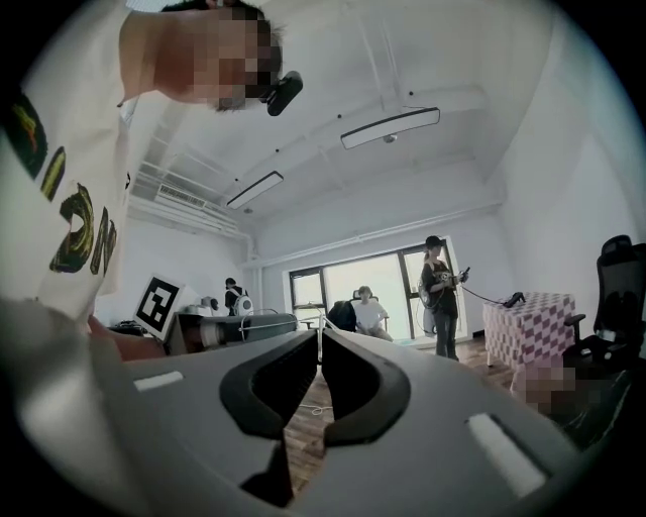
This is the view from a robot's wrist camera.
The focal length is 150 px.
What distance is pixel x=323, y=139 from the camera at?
7 ft.
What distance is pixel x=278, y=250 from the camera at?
12 ft.
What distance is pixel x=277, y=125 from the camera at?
6 ft.
